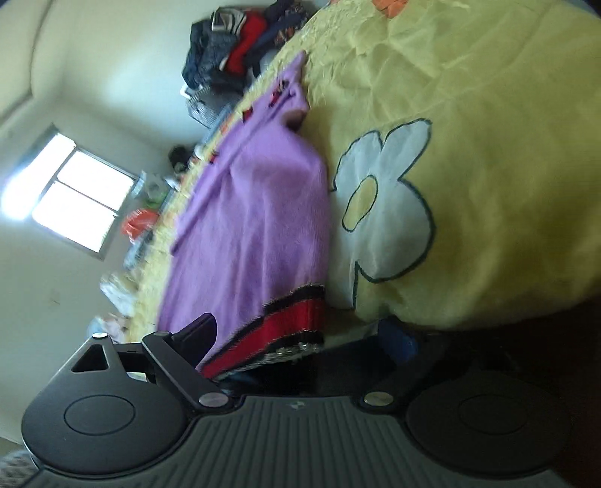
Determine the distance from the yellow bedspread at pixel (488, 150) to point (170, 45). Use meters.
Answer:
3.09m or so.
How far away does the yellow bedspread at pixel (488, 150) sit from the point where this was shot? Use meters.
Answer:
It's about 0.08m away.
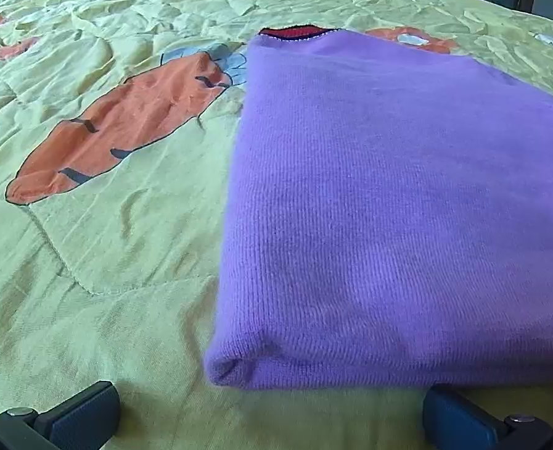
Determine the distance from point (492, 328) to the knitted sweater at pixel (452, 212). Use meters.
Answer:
0.05m or so.
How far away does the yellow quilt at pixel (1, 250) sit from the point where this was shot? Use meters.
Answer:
It's about 0.19m away.
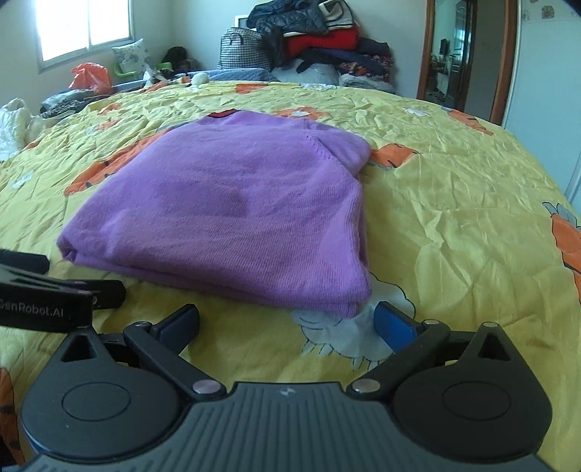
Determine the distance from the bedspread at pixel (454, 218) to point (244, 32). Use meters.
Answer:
2.03m or so.
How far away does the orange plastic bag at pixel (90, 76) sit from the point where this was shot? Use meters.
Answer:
It's about 1.07m away.
